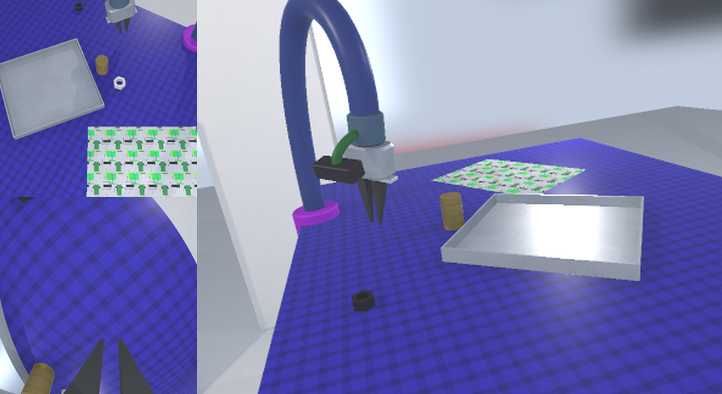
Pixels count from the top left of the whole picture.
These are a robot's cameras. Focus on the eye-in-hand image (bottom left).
What distance separates the cylinder at pixel column 39, row 379 from the camera?
(A) 5.1 inches (B) 1.7 inches (C) 2.9 inches (D) 8.9 inches
(A) 5.1 inches
I want to know how far the spot at pixel column 178, row 215 is from the camera.
(A) 31.0 inches (B) 43.8 inches (C) 61.8 inches (D) 87.2 inches
(A) 31.0 inches
From the camera's point of view, which is nearer: the spot at pixel column 49, row 370 or the spot at pixel column 60, row 281?
(A) the spot at pixel column 49, row 370 (B) the spot at pixel column 60, row 281
(B) the spot at pixel column 60, row 281
Which has the larger distance to the camera, the spot at pixel column 23, row 243 or the spot at pixel column 191, row 340?
(A) the spot at pixel column 23, row 243 (B) the spot at pixel column 191, row 340
(B) the spot at pixel column 191, row 340
How far away from the viewer does the spot at pixel column 118, row 306 sit?
(A) 9.0 inches (B) 5.6 inches (C) 3.4 inches
(B) 5.6 inches
